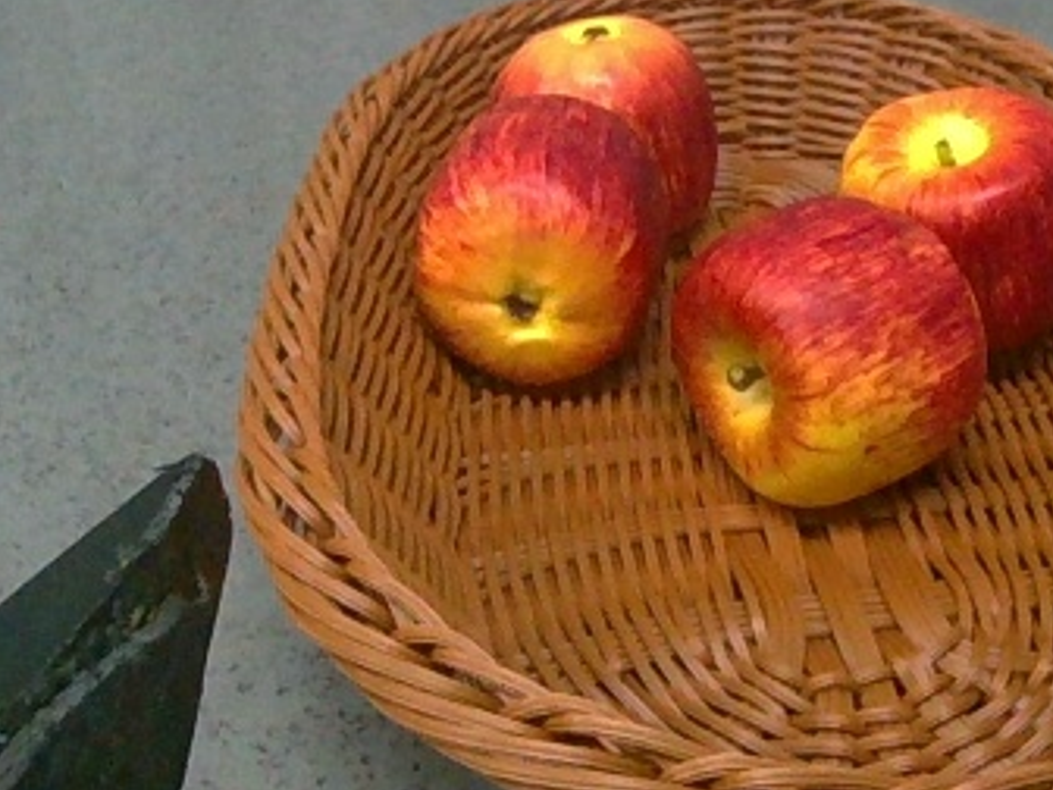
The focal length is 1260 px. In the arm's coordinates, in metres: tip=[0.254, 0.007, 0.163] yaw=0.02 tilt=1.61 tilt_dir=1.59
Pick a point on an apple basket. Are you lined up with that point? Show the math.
Apple basket: pixel (904, 713)
Spot straight below the gripper: below the image
Gap right in the image ≈ 0.050 m
Gap up in the image ≈ 0.091 m
Image right, in the arm's axes = (cos(yaw), sin(yaw)) = (cos(0.02), sin(0.02)) = (1.000, 0.020)
Image up, in the arm's axes = (-sin(yaw), cos(yaw)) = (-0.020, 1.000)
Move = gap right × image right + gap up × image up = 0.050 × (1.000, 0.020) + 0.091 × (-0.020, 1.000) = (0.048, 0.092) m
New position = tip + move = (0.254, 0.007) + (0.048, 0.092) = (0.302, 0.099) m
Length of the move = √(0.048² + 0.092²) = 0.104 m
Lined up (within 0.02 m)? 0.104 ≥ 0.02, so no
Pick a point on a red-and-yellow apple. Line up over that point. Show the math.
Red-and-yellow apple: pixel (546, 208)
Spot straight below the gripper: below the image
Gap right in the image ≈ -0.025 m
Gap up in the image ≈ 0.187 m
Image right, in the arm's axes = (cos(yaw), sin(yaw)) = (cos(0.02), sin(0.02)) = (1.000, 0.020)
Image up, in the arm's axes = (-sin(yaw), cos(yaw)) = (-0.020, 1.000)
Move = gap right × image right + gap up × image up = -0.025 × (1.000, 0.020) + 0.187 × (-0.020, 1.000) = (-0.029, 0.186) m
New position = tip + move = (0.254, 0.007) + (-0.029, 0.186) = (0.225, 0.193) m
Length of the move = √((-0.029)² + 0.186²) = 0.188 m
Lined up already (within 0.02 m)? 0.188 ≥ 0.02, so no
